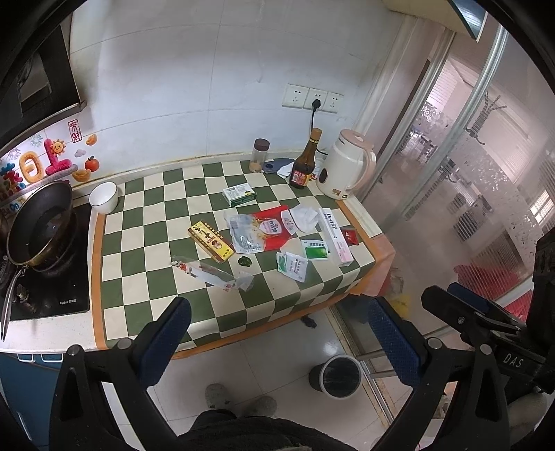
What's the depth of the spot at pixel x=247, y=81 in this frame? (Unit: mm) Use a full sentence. The spot at pixel x=247, y=81 appears at a camera distance of 500 mm.
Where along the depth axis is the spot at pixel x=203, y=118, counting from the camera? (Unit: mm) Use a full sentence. Relative to the camera, the spot at pixel x=203, y=118 sits at a depth of 547 mm.
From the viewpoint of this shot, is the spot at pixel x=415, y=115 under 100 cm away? Yes
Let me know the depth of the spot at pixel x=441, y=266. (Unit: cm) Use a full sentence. Relative to the camera, the spot at pixel x=441, y=266 sits at a depth of 64.5 cm.
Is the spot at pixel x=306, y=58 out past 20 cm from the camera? Yes
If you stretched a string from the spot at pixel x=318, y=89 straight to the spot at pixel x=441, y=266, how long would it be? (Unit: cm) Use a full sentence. The Euclidean distance from the spot at pixel x=318, y=89 to the spot at pixel x=441, y=266 measures 80.9 cm.
